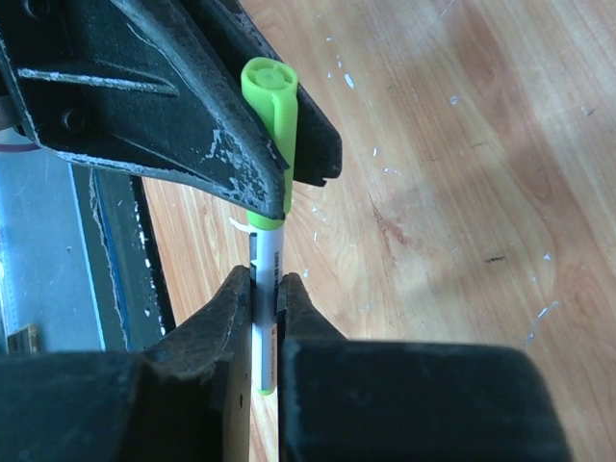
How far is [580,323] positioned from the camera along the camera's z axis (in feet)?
0.472

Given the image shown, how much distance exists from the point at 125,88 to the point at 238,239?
0.170m

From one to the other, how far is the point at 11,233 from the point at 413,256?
699mm

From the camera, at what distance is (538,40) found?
0.148 metres

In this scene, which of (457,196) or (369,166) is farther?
(369,166)

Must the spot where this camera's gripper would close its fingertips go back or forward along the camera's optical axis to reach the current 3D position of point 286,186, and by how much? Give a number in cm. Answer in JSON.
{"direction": "back", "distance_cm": 5.3}

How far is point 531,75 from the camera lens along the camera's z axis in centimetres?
14.9

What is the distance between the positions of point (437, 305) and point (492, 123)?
0.076 m

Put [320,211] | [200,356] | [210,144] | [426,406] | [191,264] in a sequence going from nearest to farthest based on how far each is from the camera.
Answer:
[426,406] < [200,356] < [210,144] < [320,211] < [191,264]

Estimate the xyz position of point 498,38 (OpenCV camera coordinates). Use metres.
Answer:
(0.070, -0.071, 0.156)

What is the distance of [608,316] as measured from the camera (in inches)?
5.46

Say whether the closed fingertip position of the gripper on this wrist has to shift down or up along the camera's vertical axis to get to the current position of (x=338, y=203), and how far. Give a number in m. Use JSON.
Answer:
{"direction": "up", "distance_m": 0.031}

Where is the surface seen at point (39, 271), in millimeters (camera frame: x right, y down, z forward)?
(-371, 57, 547)

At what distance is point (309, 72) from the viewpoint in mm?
217

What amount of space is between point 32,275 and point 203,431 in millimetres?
640

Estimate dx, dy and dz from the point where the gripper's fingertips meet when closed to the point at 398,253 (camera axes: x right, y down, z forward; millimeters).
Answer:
(55, -7, 39)

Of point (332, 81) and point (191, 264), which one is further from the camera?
point (191, 264)

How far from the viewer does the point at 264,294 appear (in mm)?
127

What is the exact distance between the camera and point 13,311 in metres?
0.657

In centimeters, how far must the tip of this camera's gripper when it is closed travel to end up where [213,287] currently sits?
14.5

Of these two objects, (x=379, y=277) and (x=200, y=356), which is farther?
(x=379, y=277)

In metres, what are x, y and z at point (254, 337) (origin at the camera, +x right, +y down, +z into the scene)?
(-0.018, 0.035, 0.134)

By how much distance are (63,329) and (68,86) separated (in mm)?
476

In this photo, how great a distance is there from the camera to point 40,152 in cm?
51.8

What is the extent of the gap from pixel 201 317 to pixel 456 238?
0.113 metres

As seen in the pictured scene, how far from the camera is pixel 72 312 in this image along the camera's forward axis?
0.464m

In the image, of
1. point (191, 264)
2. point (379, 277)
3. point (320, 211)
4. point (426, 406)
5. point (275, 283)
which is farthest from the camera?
point (191, 264)
